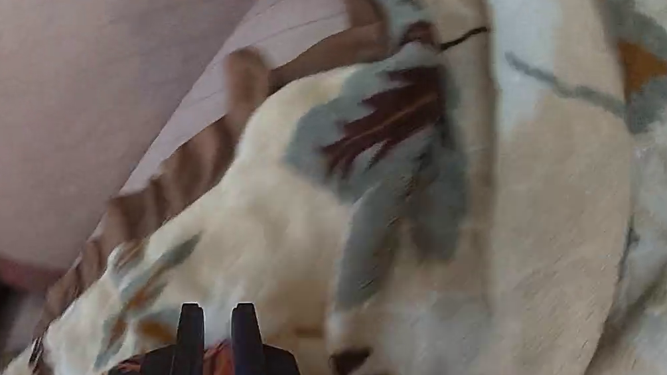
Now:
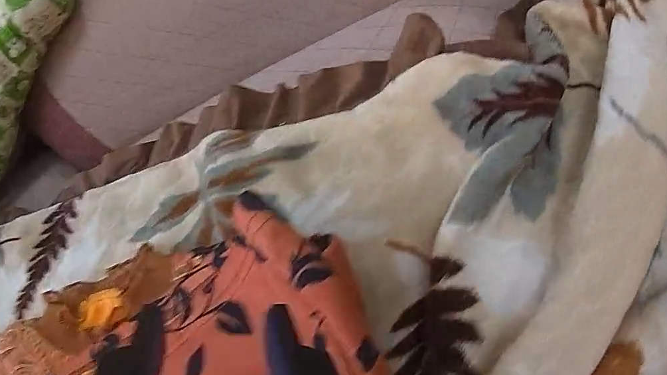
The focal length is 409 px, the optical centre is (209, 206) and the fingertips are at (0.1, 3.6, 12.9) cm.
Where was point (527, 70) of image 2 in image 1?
[374, 75]
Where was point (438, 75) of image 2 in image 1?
[272, 129]
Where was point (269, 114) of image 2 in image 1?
[152, 213]
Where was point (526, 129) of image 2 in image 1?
[392, 164]
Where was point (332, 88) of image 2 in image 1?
[196, 163]
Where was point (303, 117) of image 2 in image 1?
[182, 205]
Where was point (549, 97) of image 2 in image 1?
[413, 101]
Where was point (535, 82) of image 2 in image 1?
[389, 89]
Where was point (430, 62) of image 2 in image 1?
[262, 111]
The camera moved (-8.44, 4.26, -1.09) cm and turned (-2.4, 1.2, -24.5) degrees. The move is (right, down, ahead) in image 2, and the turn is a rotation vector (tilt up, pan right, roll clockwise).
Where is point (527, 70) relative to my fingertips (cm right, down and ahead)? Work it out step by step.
In image 1: (374, 75)
Lens distortion: too large to triangulate
Depth by eye ≈ 14.8 cm
Right of the camera ≈ 15.7 cm
Down from the camera ≈ -6.7 cm
Offset = (right, down, depth) - fingertips = (15.7, -6.7, 14.8) - (0.1, 3.6, 12.9) = (15.6, -10.3, 1.9) cm
Would the fingertips close on that exact spot? no
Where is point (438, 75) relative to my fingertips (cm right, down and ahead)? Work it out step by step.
In image 1: (272, 129)
Lens distortion: too large to triangulate
Depth by eye ≈ 19.4 cm
Right of the camera ≈ 12.8 cm
Down from the camera ≈ -7.3 cm
Offset = (right, down, depth) - fingertips = (12.8, -7.3, 19.4) - (0.1, 3.6, 12.9) = (12.7, -10.9, 6.5) cm
Would the fingertips close on that exact spot? no
